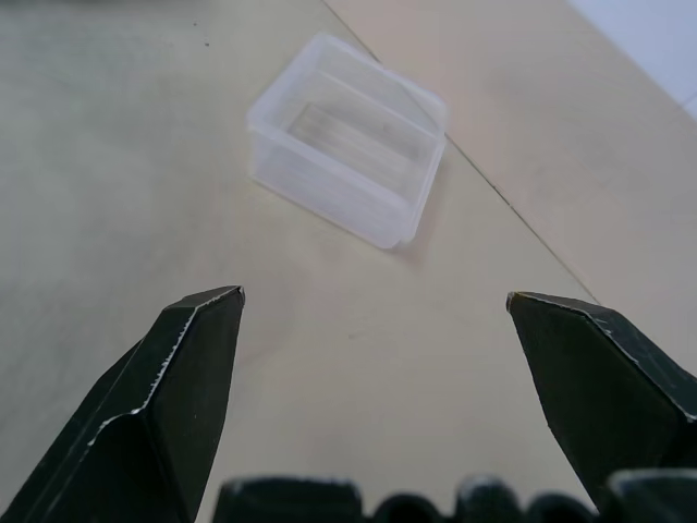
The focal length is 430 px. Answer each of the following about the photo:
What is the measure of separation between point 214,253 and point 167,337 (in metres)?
0.154

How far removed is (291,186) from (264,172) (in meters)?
0.018

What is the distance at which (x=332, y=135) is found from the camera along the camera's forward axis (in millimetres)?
289

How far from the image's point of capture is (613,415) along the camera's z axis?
2.63 inches

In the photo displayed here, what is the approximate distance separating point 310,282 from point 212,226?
59 millimetres

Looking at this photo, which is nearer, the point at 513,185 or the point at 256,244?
the point at 256,244

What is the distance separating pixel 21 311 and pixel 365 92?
26.0 cm

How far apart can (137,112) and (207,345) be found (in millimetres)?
214

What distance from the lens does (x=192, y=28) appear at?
11.46 inches

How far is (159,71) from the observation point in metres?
0.263

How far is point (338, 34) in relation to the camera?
347mm

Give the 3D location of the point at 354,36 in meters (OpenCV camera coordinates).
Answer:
(0.009, -0.188, 0.355)

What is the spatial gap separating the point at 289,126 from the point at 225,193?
0.236 feet

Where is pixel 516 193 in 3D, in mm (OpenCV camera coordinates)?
(132, -52, 326)

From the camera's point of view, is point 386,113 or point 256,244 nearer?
point 256,244

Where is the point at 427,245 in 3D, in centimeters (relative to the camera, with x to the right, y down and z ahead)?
(5.2, -1.0, 26.9)

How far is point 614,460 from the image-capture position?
0.067 m

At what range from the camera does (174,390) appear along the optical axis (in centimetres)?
6.4

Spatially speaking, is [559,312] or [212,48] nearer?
[559,312]

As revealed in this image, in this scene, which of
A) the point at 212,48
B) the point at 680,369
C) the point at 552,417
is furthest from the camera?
the point at 212,48

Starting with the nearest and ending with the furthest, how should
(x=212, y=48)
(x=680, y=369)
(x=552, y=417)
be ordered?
(x=680, y=369) → (x=552, y=417) → (x=212, y=48)

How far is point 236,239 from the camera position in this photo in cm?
22.5

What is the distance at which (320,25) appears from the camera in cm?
34.6
